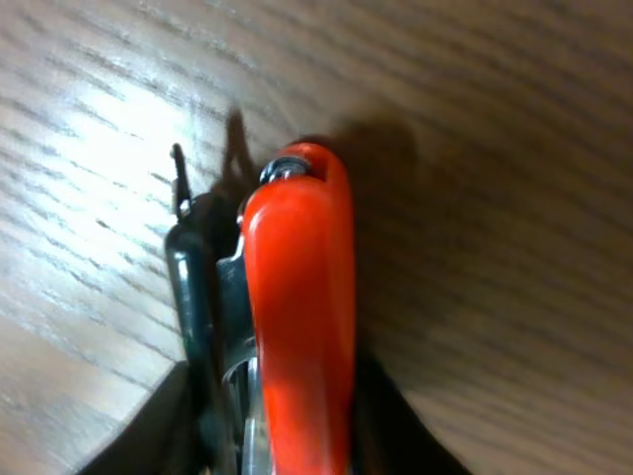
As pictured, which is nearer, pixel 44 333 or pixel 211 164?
pixel 211 164

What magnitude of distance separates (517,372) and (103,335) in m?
0.10

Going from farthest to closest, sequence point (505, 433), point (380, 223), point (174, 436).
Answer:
1. point (505, 433)
2. point (380, 223)
3. point (174, 436)

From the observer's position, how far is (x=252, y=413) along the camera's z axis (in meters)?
0.08

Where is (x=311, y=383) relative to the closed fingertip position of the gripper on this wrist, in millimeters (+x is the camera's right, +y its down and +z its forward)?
(9, -11, -25)

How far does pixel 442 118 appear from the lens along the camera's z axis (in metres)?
0.07

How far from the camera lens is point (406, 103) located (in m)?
0.07

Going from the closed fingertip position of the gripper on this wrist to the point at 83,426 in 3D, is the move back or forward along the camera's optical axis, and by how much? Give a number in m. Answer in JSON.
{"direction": "forward", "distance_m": 0.023}

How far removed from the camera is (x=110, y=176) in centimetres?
8.3

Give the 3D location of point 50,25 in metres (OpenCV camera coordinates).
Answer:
(-0.047, -0.038, 0.071)

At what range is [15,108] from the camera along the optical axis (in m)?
0.08

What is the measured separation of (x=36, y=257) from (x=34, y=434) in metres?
0.07

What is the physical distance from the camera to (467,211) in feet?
0.26

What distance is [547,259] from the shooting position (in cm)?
8.3

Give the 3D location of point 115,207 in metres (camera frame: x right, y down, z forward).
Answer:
(-0.042, -0.006, 0.086)

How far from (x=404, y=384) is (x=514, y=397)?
24mm

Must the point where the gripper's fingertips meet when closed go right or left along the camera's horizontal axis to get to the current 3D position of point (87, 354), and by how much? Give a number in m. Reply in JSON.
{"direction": "left", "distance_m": 0.049}

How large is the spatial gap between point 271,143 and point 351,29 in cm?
2.3

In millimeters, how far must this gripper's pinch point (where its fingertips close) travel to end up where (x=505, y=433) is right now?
55

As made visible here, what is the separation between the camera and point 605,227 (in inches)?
3.13

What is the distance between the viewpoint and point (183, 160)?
8.0 cm

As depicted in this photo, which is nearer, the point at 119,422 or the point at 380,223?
the point at 380,223

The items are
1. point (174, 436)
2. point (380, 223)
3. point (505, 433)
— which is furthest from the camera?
point (505, 433)

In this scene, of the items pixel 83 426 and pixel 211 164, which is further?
pixel 83 426

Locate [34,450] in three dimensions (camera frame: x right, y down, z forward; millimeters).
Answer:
(-88, 67, 125)

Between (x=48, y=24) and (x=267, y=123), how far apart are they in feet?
0.14
